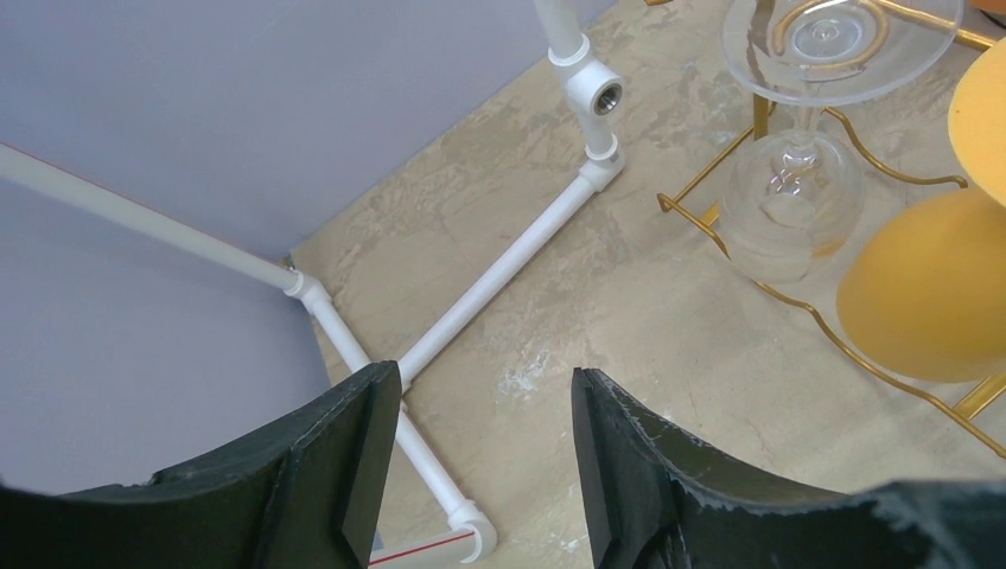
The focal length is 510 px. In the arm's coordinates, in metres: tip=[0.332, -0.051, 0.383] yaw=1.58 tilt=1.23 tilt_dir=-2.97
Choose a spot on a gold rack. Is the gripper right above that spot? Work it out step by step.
Gold rack: pixel (959, 411)
Spot straight below the gripper: (663, 443)
Offset right in the image: about 0.222 m
Offset up in the image: about 0.018 m
Image right, in the arm's axes = (cos(yaw), sin(yaw)) = (cos(1.58), sin(1.58)) = (-0.009, 1.000)
Image up, in the arm's axes = (-sin(yaw), cos(yaw)) = (-1.000, -0.009)
Move = offset right * image right + offset up * image up = 0.222 * (-0.009, 1.000) + 0.018 * (-1.000, -0.009) = (-0.020, 0.222) m
Target = tip + move = (0.332, -0.051) + (-0.020, 0.222) = (0.312, 0.171) m
Distance to move = sqrt((-0.020)^2 + 0.222^2) = 0.223 m
Lined up (within 0.02 m)? 0.223 >= 0.02, so no
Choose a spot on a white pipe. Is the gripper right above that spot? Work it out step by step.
White pipe: pixel (26, 171)
Spot straight below the gripper: (663, 443)
Offset right in the image: about -0.403 m
Offset up in the image: about 0.188 m
Image right, in the arm's axes = (cos(yaw), sin(yaw)) = (cos(1.58), sin(1.58)) = (-0.009, 1.000)
Image up, in the arm's axes = (-sin(yaw), cos(yaw)) = (-1.000, -0.009)
Move = offset right * image right + offset up * image up = -0.403 * (-0.009, 1.000) + 0.188 * (-1.000, -0.009) = (-0.184, -0.405) m
Target = tip + move = (0.332, -0.051) + (-0.184, -0.405) = (0.148, -0.456) m
Distance to move = sqrt((-0.184)^2 + (-0.405)^2) = 0.445 m
Lined up (within 0.02 m)? 0.445 >= 0.02, so no
